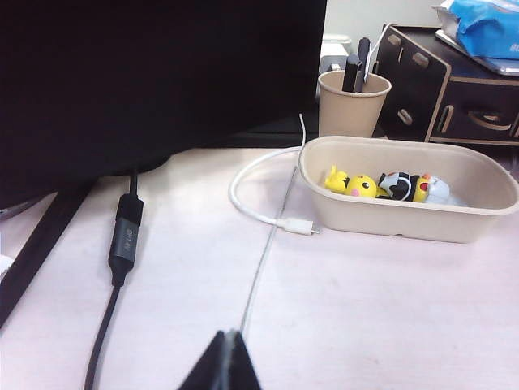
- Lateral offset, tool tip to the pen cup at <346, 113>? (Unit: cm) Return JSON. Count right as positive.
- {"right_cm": 8.8}
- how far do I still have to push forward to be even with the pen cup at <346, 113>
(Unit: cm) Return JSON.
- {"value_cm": 30.5}
